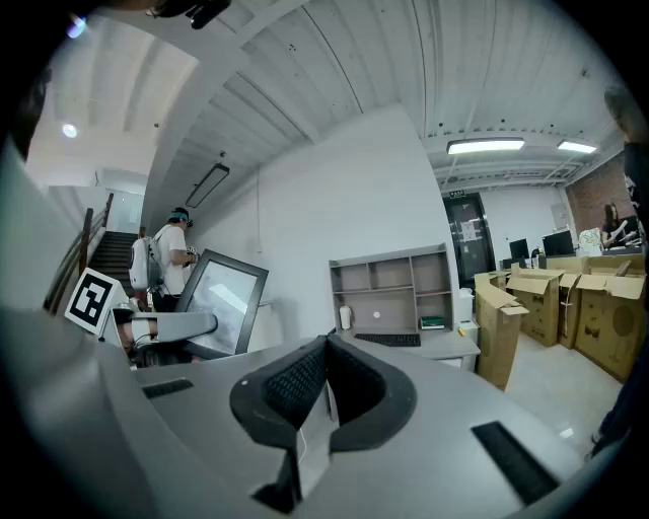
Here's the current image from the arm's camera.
[request] Which one is less deep in the scene, pixel [273, 298] or pixel [425, 266]?
[reply] pixel [425, 266]
[request] Checking: how far is the white wall at [380, 203] from pixel [311, 243]?
[reply] 747 mm
[request] Where along the depth axis is pixel [455, 278], counting from the camera?
[reply] 918 mm
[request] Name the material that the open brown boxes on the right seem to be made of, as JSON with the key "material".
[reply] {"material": "cardboard"}
[request] Find the depth of the white wall at [380, 203].
[reply] 1216 mm
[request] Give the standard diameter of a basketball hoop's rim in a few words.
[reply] 18 inches (about 46 cm)
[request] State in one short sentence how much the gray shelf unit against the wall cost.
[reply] I can't tell the shelf unit's price from a photo.
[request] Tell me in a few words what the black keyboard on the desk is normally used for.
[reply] typing on a computer
